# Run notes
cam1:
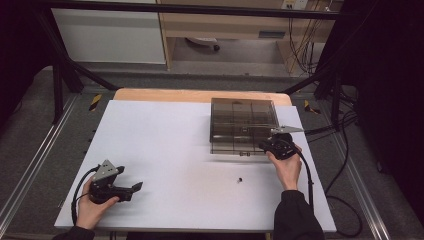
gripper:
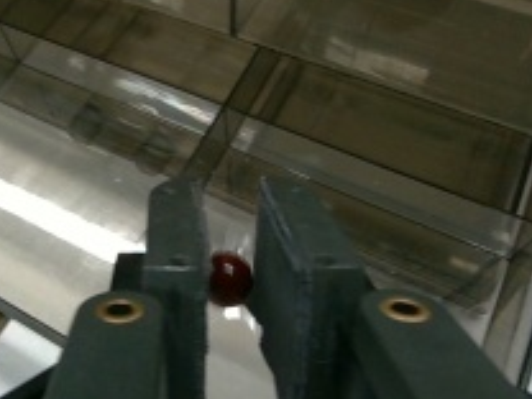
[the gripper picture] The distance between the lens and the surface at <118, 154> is 189 millimeters.
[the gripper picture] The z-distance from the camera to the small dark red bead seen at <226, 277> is 96 millimeters.
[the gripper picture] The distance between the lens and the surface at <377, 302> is 73 millimeters.
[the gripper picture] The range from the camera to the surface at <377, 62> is 111 millimeters.
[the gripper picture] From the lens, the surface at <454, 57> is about 103 millimeters away.
